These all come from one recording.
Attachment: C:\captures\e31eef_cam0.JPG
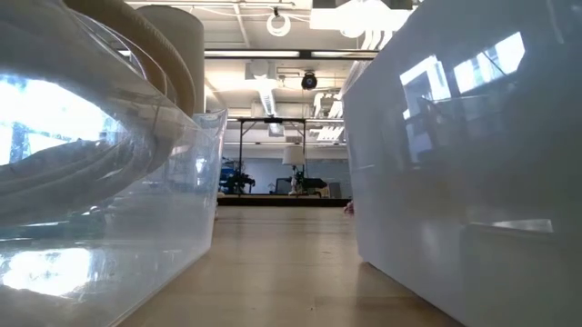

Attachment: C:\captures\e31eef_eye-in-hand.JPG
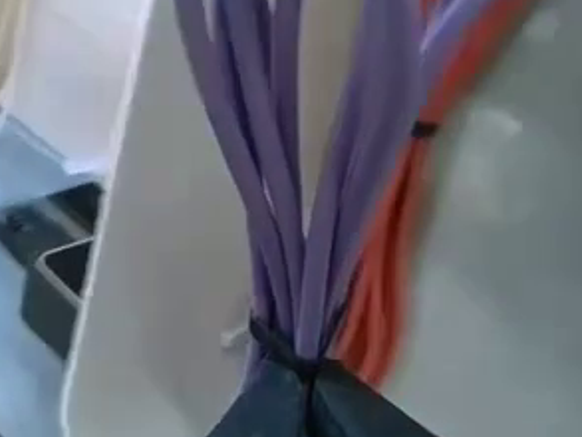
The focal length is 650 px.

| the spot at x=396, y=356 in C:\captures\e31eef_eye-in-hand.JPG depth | 19 cm |
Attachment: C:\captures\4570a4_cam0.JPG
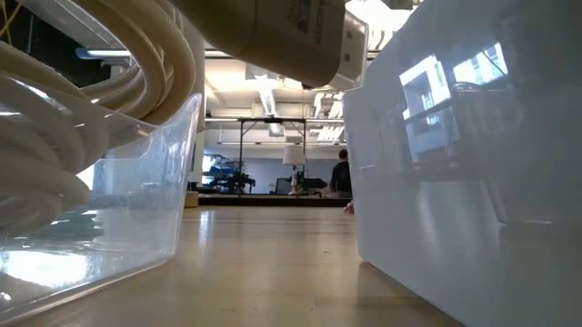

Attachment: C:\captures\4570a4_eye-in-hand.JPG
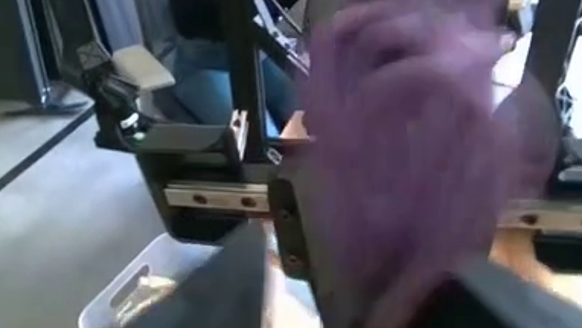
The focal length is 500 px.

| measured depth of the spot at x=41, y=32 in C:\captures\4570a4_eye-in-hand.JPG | 261 cm |
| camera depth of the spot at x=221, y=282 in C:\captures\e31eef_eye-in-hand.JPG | 19 cm |
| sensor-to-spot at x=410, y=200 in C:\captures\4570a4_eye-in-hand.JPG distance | 9 cm |
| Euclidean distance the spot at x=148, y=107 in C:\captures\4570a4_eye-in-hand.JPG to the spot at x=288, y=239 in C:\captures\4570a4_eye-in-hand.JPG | 71 cm |
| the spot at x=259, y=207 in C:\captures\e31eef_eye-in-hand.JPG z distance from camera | 11 cm |
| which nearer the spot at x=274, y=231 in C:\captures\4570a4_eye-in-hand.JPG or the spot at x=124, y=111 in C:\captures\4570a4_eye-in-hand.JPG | the spot at x=274, y=231 in C:\captures\4570a4_eye-in-hand.JPG |
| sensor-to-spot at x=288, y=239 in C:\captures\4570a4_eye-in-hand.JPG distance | 18 cm |
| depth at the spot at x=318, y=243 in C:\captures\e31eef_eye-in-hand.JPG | 11 cm |
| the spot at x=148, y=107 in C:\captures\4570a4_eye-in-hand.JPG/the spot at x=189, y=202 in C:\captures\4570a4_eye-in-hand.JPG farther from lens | the spot at x=148, y=107 in C:\captures\4570a4_eye-in-hand.JPG |
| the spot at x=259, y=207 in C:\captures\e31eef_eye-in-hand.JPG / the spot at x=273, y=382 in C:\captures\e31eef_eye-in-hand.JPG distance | 3 cm |
